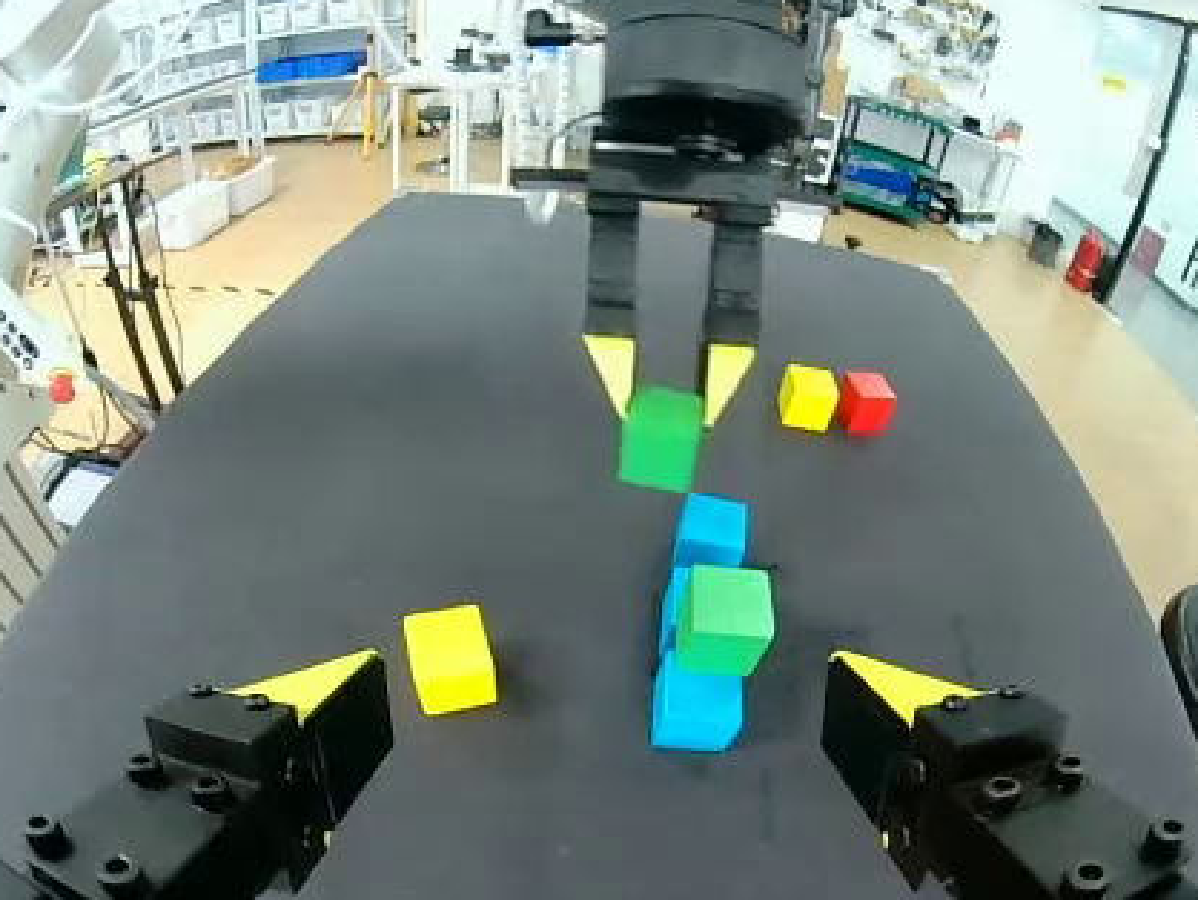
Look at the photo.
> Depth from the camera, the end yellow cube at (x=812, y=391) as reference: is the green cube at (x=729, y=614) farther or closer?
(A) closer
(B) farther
(A) closer
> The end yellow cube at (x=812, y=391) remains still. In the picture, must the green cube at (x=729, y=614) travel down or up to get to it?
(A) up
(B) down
(A) up
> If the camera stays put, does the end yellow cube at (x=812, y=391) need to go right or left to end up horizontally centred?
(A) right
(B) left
(B) left
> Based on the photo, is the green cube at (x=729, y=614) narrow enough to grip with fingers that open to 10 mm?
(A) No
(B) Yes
(A) No
